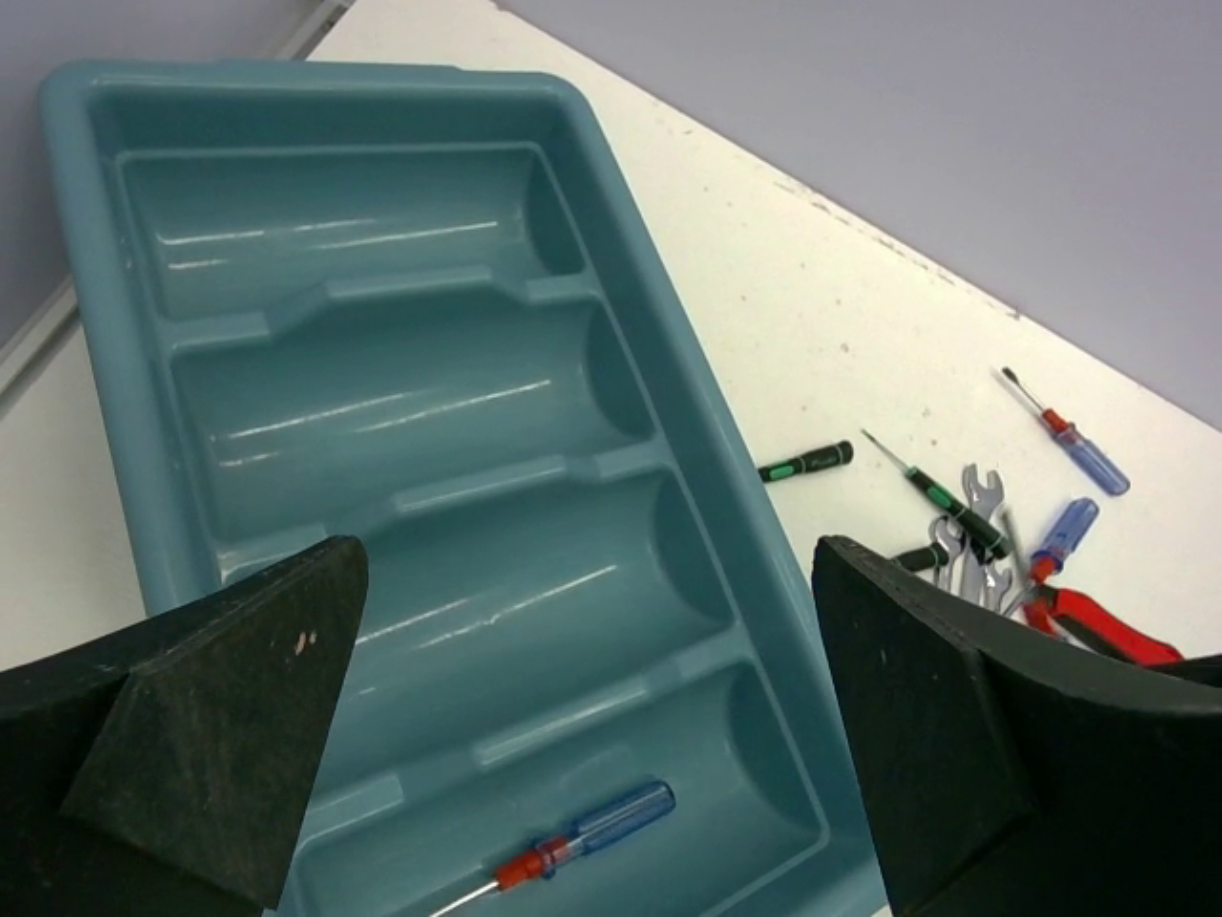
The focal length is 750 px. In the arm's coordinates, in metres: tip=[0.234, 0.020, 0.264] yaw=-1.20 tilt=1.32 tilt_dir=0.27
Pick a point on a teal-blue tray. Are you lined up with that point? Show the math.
Teal-blue tray: at (384, 316)
Spot straight below the gripper: (412, 700)
Error right in the image ≈ -0.041 m
Error up in the image ≈ 0.191 m
Image right, in the arm's axes = (cos(yaw), sin(yaw)) = (cos(-1.20), sin(-1.20)) = (0.362, -0.932)
Image up, in the arm's axes = (-sin(yaw), cos(yaw)) = (0.932, 0.362)
Move = error right × image right + error up × image up = -0.041 × (0.362, -0.932) + 0.191 × (0.932, 0.362) = (0.163, 0.107) m
Target = tip + move = (0.234, 0.020) + (0.163, 0.107) = (0.397, 0.127) m
Distance to move = √(0.163² + 0.107²) = 0.195 m
Lined up (within 0.02 m)? 0.195 ≥ 0.02, so no
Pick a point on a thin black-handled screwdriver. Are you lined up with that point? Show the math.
Thin black-handled screwdriver: at (829, 457)
Spot straight below the gripper: (412, 700)
Error right in the image ≈ 0.281 m
Error up in the image ≈ 0.182 m
Image right, in the arm's axes = (cos(yaw), sin(yaw)) = (cos(-1.20), sin(-1.20)) = (0.362, -0.932)
Image up, in the arm's axes = (-sin(yaw), cos(yaw)) = (0.932, 0.362)
Move = error right × image right + error up × image up = 0.281 × (0.362, -0.932) + 0.182 × (0.932, 0.362) = (0.271, -0.196) m
Target = tip + move = (0.234, 0.020) + (0.271, -0.196) = (0.505, -0.176) m
Distance to move = √(0.271² + (-0.196)²) = 0.334 m
Lined up (within 0.02 m)? 0.334 ≥ 0.02, so no
